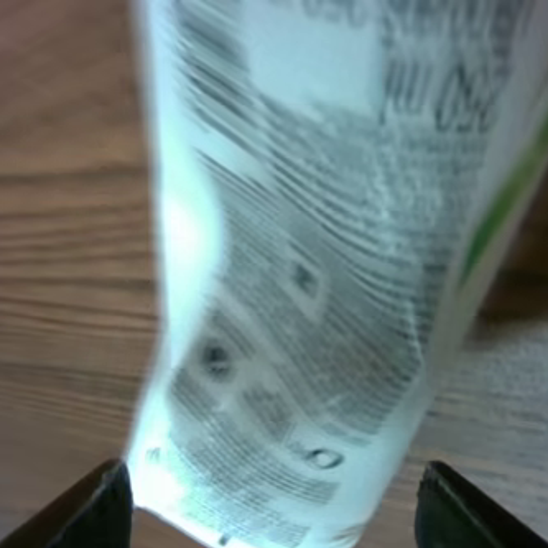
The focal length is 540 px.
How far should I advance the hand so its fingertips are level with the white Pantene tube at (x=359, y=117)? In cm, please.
approx. 2.0 cm
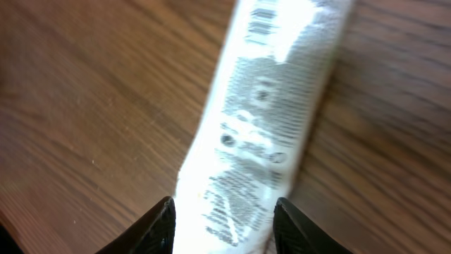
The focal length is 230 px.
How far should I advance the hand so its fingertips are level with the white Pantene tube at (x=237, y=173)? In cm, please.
approx. 3.2 cm
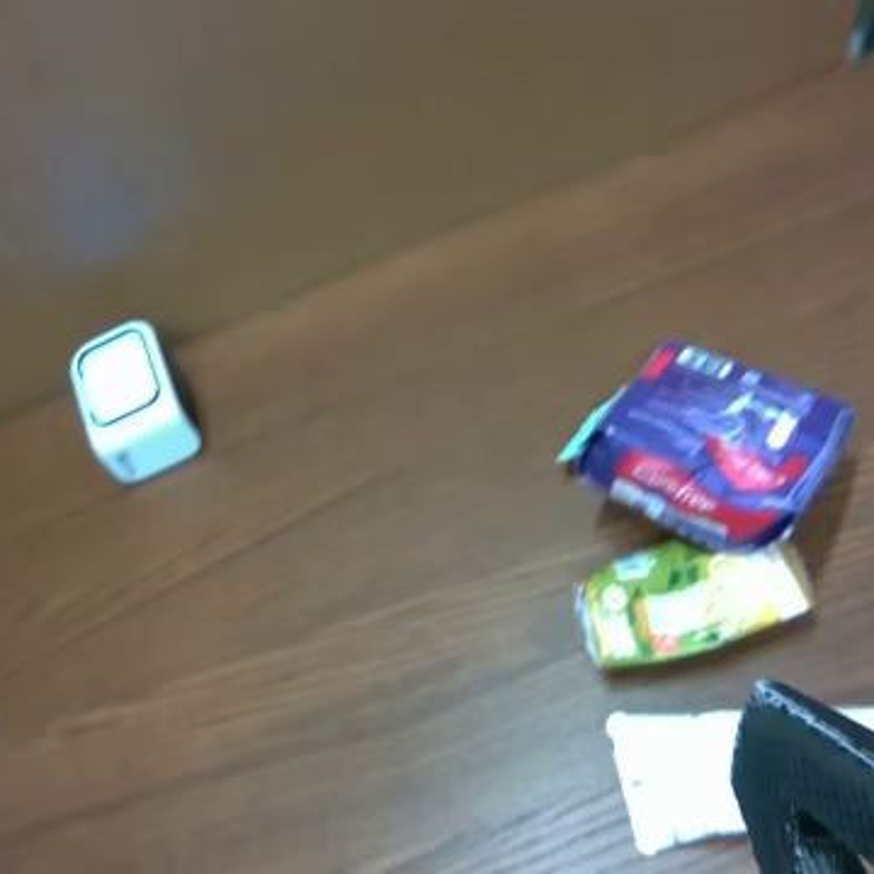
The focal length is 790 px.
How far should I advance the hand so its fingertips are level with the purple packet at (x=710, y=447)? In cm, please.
approx. 35.7 cm
